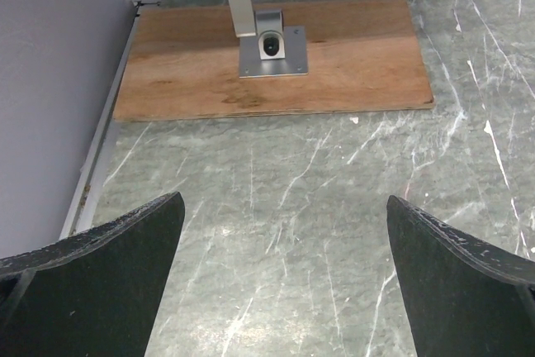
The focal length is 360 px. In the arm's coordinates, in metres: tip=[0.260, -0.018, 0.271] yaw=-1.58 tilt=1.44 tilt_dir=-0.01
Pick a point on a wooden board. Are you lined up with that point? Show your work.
Wooden board: pixel (183, 83)
Going straight down, the gripper lands at: (295, 307)
Gap right in the picture ≈ -0.165 m
Gap up in the picture ≈ 0.294 m
Picture right, in the arm's axes = (cos(yaw), sin(yaw)) = (cos(-1.58), sin(-1.58)) = (-0.009, -1.000)
Picture up, in the arm's axes = (-sin(yaw), cos(yaw)) = (1.000, -0.009)
Move = gap right · picture right + gap up · picture up = -0.165 · (-0.009, -1.000) + 0.294 · (1.000, -0.009) = (0.295, 0.162) m
New position = tip + move = (0.260, -0.018) + (0.295, 0.162) = (0.555, 0.144) m
Distance to move = √(0.295² + 0.162²) = 0.337 m
Lined up (within 0.02 m)? 0.337 ≥ 0.02, so no
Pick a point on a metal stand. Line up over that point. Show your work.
Metal stand: pixel (273, 42)
Going straight down, the gripper lands at: (295, 307)
Gap right in the picture ≈ -0.034 m
Gap up in the picture ≈ 0.329 m
Picture right, in the arm's axes = (cos(yaw), sin(yaw)) = (cos(-1.58), sin(-1.58)) = (-0.009, -1.000)
Picture up, in the arm's axes = (-sin(yaw), cos(yaw)) = (1.000, -0.009)
Move = gap right · picture right + gap up · picture up = -0.034 · (-0.009, -1.000) + 0.329 · (1.000, -0.009) = (0.329, 0.031) m
New position = tip + move = (0.260, -0.018) + (0.329, 0.031) = (0.589, 0.013) m
Distance to move = √(0.329² + 0.031²) = 0.330 m
Lined up before moving (within 0.02 m)? 0.330 ≥ 0.02, so no
